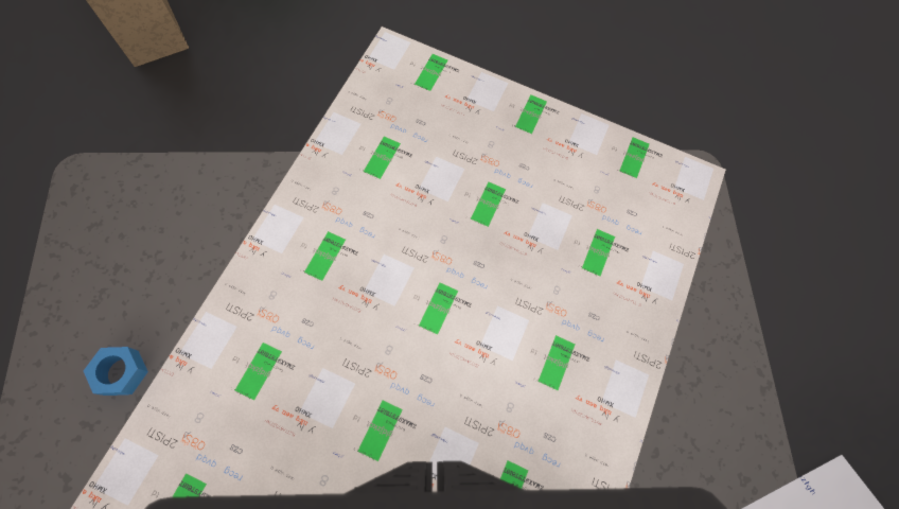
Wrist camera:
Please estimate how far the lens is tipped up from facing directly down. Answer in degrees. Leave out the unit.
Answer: 20
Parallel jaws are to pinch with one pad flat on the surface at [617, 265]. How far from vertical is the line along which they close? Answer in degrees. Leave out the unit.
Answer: 0
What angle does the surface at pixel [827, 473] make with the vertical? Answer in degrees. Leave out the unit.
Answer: 77
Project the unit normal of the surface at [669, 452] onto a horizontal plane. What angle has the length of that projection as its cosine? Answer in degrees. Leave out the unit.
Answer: 90
